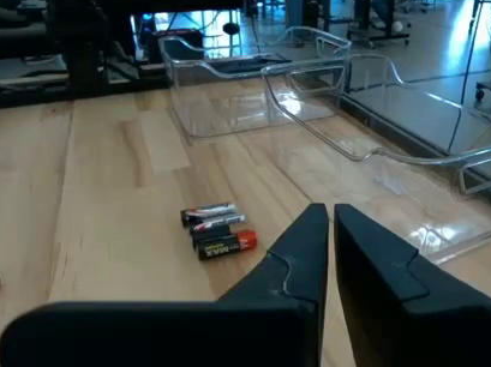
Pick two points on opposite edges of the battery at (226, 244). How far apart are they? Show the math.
True span ≈ 4.8 cm
Edges: (198, 252), (256, 237)
Span in pixels = √((256 - 198)² + (252 - 237)²) = 60 px
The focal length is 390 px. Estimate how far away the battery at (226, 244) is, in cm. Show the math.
Depth = focal length × true span / span in pixels = 390 × 4.8 / 60 = 31.2 cm
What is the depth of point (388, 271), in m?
0.066
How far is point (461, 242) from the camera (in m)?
0.330
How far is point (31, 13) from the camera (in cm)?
93.2
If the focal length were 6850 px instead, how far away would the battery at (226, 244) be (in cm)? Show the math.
Depth = focal length × true span / span in pixels = 6850 × 4.8 / 60 = 548.0 cm
